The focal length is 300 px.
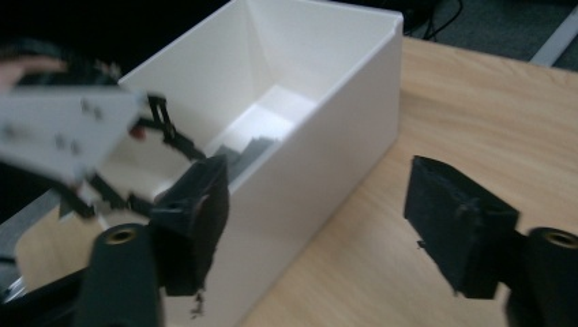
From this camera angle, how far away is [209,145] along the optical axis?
0.408 meters

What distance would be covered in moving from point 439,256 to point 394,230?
0.700 ft

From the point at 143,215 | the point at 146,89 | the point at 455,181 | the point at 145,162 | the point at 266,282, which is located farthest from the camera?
the point at 145,162

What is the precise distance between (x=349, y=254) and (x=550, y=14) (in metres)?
1.641

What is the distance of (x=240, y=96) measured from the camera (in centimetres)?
41.5

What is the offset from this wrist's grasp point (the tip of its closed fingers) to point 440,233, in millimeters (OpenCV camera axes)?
(33, 13, -31)

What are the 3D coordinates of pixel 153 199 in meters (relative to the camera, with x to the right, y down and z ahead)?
(-0.171, 0.046, 0.373)

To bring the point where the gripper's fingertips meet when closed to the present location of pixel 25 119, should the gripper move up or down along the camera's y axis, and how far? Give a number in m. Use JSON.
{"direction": "up", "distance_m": 0.030}

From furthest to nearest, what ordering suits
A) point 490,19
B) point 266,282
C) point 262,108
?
1. point 490,19
2. point 262,108
3. point 266,282

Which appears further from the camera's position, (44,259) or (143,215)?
(44,259)

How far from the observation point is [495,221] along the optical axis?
0.066 meters

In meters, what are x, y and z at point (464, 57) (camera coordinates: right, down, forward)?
(0.238, -0.143, 0.399)

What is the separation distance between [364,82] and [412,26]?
1.457m

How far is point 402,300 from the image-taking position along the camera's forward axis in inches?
9.72

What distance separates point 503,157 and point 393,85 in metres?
0.143

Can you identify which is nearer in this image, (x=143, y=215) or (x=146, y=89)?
(x=143, y=215)

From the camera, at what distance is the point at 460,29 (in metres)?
1.370

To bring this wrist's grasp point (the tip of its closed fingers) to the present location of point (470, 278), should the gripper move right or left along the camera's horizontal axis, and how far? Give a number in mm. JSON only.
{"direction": "right", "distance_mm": 36}

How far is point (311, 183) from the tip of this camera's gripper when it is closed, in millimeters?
133

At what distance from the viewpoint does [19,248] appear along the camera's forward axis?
15.48 inches

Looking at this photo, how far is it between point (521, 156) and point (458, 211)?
0.964 feet

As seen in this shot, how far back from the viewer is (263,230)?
0.226 meters

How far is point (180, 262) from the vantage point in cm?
6.8

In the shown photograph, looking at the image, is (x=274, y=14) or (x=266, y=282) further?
(x=274, y=14)

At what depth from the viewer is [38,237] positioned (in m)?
0.397

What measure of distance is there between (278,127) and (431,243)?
324mm

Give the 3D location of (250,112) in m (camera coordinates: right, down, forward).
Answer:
(-0.055, -0.073, 0.427)
